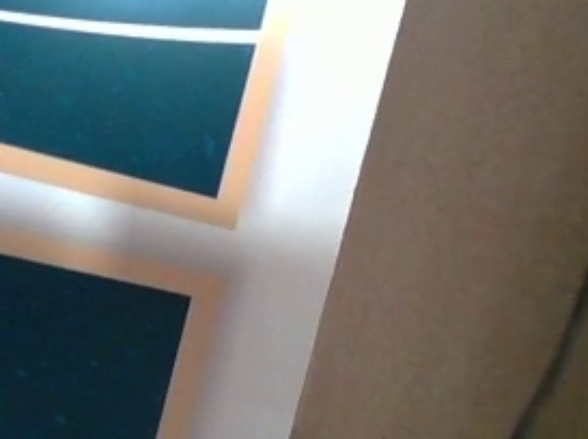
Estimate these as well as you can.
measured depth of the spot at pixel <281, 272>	0.377 meters
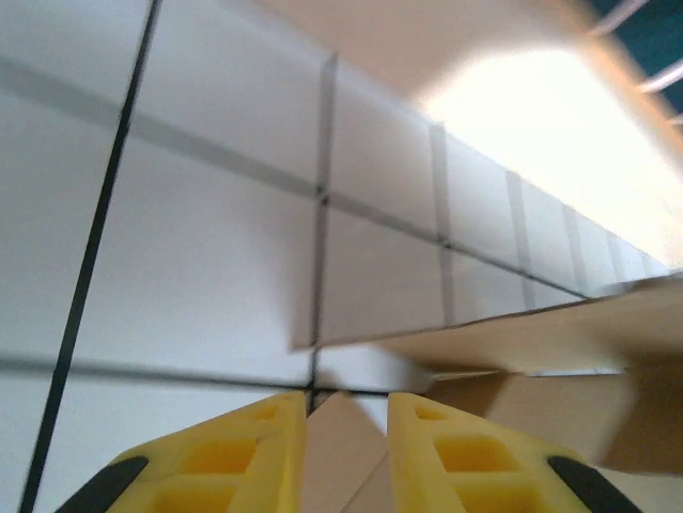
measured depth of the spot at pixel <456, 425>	0.074 meters
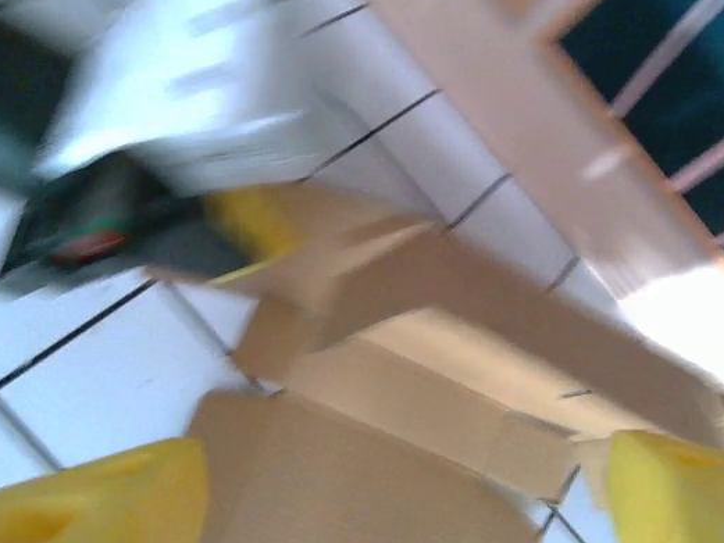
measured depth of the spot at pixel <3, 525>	0.070 meters
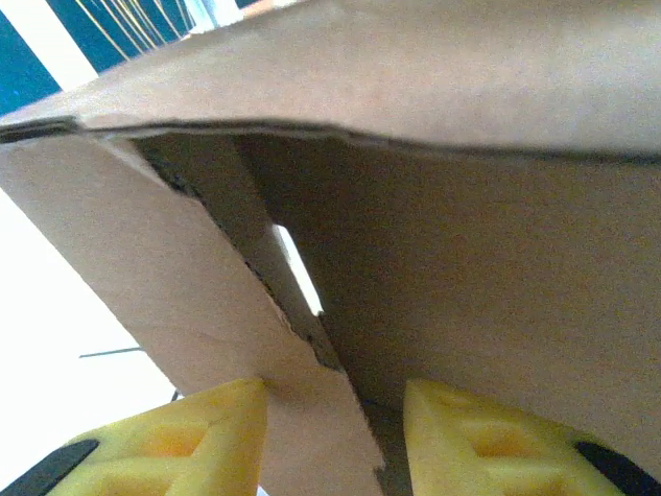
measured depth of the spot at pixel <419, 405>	0.081 meters
